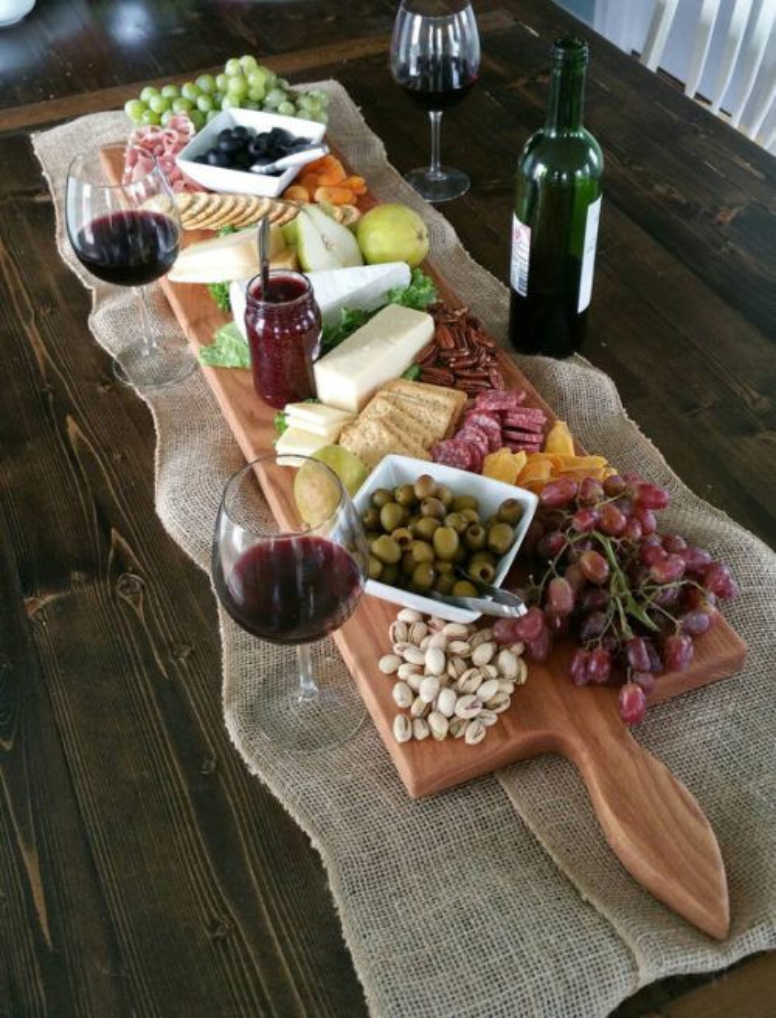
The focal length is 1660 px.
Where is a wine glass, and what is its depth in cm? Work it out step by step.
Position in the image: (294, 592)
Edge pixels: (275, 455), (312, 750)
Size in the image = sqrt((312 - 275)^2 + (750 - 455)^2) = 297 px
Real size: about 18.3 cm
Depth = focal length * real size / size in the image = 1660 * 18.3 / 297 = 102.3 cm
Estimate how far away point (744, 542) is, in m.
1.216
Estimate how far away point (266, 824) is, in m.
1.069
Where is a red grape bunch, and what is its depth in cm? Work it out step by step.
Position in the image: (616, 585)
Edge pixels: (567, 477), (641, 719)
Size in the image = sqrt((641 - 567)^2 + (719 - 477)^2) = 253 px
Real size: about 17.0 cm
Depth = focal length * real size / size in the image = 1660 * 17.0 / 253 = 111.5 cm
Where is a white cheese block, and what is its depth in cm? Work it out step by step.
Position in the image: (339, 289)
Edge pixels: (232, 306), (410, 278)
Size in the image = sqrt((410 - 232)^2 + (306 - 278)^2) = 180 px
Real size: about 15.0 cm
Depth = focal length * real size / size in the image = 1660 * 15.0 / 180 = 138.3 cm
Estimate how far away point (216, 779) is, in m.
1.092
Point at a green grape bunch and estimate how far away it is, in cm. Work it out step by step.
Position in the image: (227, 96)
Edge pixels: (124, 104), (325, 92)
Size in the image = sqrt((325 - 124)^2 + (104 - 92)^2) = 201 px
Real size: about 19.7 cm
Depth = focal length * real size / size in the image = 1660 * 19.7 / 201 = 162.7 cm
